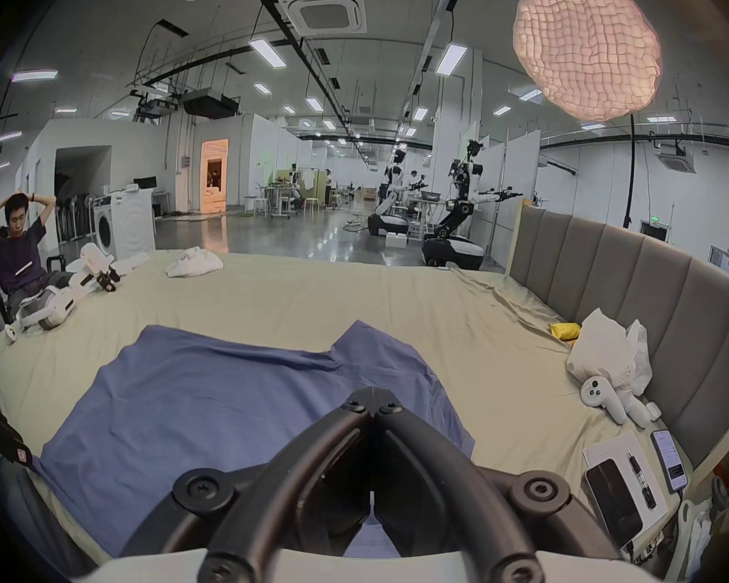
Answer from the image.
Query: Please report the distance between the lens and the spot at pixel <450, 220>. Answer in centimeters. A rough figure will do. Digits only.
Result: 252
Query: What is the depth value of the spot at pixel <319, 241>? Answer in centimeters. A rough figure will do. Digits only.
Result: 365
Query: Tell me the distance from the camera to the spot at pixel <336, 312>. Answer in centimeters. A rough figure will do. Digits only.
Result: 63
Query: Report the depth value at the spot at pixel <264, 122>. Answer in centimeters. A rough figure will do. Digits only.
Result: 565
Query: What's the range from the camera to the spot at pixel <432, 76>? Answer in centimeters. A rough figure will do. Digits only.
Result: 447
